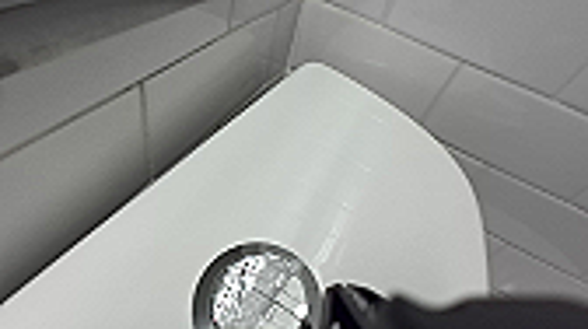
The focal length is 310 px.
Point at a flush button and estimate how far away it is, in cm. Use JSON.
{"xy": [257, 288], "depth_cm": 15.6}
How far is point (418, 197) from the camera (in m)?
0.229
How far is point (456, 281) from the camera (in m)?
0.187
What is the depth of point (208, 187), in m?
0.196
